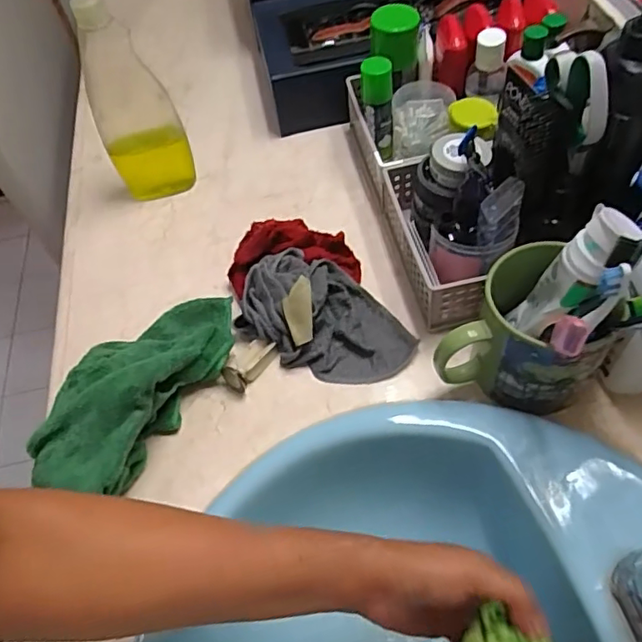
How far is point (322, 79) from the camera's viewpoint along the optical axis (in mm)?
697

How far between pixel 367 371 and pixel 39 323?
4.923 feet

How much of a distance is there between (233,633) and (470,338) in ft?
1.03

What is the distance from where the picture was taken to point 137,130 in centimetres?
64.7

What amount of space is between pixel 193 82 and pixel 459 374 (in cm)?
62.6

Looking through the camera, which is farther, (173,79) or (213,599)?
(173,79)

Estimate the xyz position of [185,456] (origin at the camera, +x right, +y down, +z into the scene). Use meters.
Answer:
(-0.120, 0.120, 0.504)

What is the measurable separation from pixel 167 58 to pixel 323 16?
266mm

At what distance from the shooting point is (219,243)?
2.120 ft

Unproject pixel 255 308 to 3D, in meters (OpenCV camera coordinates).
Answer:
(-0.062, -0.012, 0.542)

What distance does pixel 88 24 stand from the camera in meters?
0.54

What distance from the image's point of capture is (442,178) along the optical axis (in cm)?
53.6

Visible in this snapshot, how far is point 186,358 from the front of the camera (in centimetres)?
49.2

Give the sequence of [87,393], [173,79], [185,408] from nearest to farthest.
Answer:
[87,393], [185,408], [173,79]

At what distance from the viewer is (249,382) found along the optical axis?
53.2 cm

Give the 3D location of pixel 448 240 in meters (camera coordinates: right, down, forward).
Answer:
(0.110, -0.070, 0.493)

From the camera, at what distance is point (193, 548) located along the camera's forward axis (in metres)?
0.33

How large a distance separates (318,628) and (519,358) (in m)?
0.29

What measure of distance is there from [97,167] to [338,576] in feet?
2.05

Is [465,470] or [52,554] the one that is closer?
[52,554]

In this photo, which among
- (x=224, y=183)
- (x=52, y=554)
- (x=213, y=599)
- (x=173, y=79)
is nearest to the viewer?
(x=52, y=554)

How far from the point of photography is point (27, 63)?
53.90 inches

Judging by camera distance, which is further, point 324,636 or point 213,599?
point 324,636
